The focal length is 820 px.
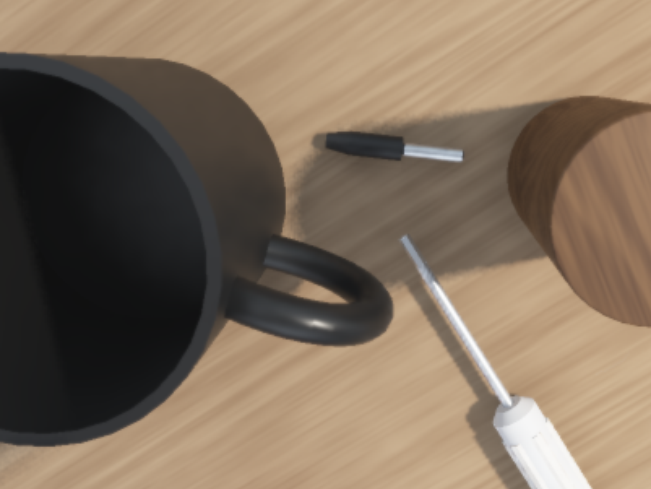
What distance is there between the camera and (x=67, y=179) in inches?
9.85

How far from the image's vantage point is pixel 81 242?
254 mm

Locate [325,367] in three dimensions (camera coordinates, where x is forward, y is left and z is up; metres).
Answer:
(0.259, 0.000, -0.039)

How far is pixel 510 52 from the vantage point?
23.3 centimetres

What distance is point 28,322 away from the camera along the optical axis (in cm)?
22.7

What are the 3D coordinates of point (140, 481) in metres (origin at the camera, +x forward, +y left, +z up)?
(0.273, 0.060, -0.078)

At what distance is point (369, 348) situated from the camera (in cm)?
25.6

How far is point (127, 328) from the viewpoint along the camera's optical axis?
24.7 cm

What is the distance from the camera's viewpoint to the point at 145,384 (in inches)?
7.56

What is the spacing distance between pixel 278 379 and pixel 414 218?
0.220 ft

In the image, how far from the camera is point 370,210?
0.247 meters
